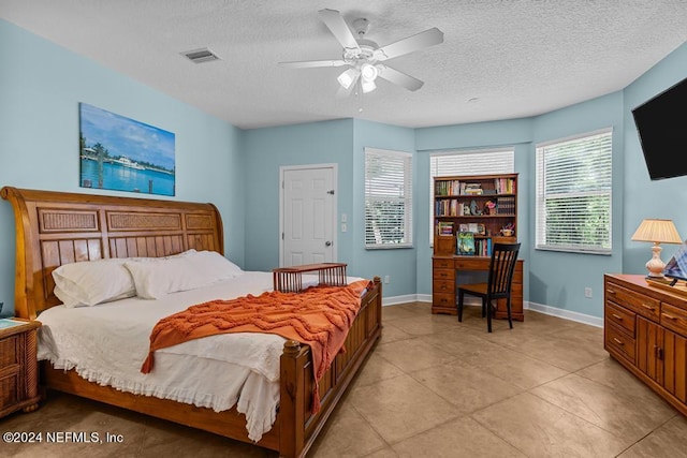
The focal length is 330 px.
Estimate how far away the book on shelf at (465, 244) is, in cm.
481.2
